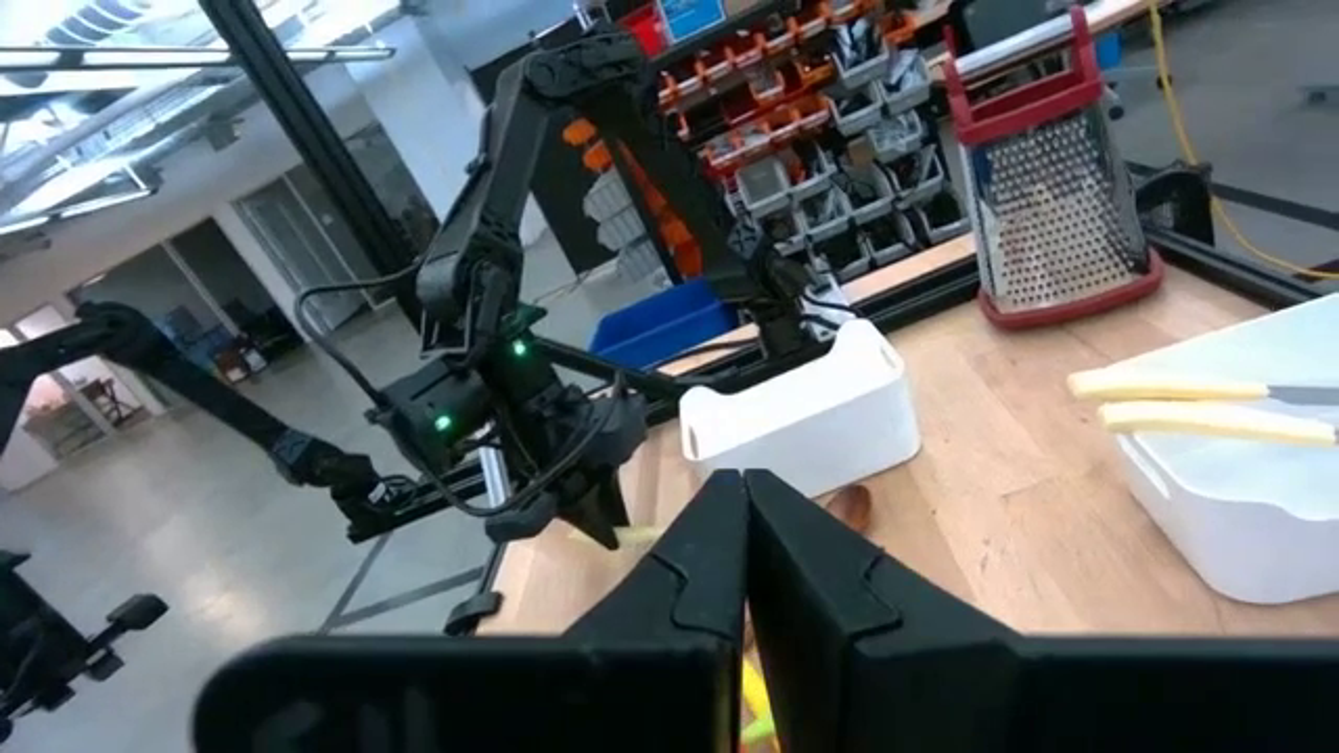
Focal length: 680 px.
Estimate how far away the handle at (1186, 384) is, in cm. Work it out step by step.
Actual span ≈ 11.5 cm
Endpoints: (1070, 384), (1266, 384)
Span in pixels = 1266 − 1070 = 196 px
Depth = focal length × actual span / span in pixels = 680 × 11.5 / 196 = 39.9 cm
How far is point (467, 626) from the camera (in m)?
0.65
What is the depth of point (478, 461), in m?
0.86
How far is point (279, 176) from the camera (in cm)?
475.7
